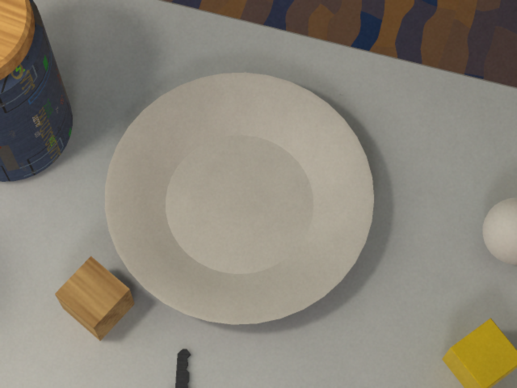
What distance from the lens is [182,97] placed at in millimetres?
706

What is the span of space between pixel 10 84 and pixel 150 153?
0.125 meters

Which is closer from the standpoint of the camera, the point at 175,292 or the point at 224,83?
the point at 175,292

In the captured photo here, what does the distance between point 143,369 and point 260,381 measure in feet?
0.225

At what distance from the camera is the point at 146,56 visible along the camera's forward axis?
736 mm

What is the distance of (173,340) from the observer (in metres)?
0.670

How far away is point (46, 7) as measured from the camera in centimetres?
74.8

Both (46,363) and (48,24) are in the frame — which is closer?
(46,363)

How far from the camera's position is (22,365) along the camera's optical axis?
66.3 cm

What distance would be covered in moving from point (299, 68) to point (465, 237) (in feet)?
0.500

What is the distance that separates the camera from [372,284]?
68.3 cm

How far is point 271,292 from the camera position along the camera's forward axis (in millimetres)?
668

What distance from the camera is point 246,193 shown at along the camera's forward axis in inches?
27.52

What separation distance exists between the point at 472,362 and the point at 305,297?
10.2 cm

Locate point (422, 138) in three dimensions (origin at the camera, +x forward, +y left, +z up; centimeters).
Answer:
(71.8, -10.4, 3.5)

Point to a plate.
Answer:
(239, 198)

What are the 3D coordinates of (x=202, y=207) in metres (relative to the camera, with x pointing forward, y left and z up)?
(0.695, 0.034, -0.008)

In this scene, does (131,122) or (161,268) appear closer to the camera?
(161,268)
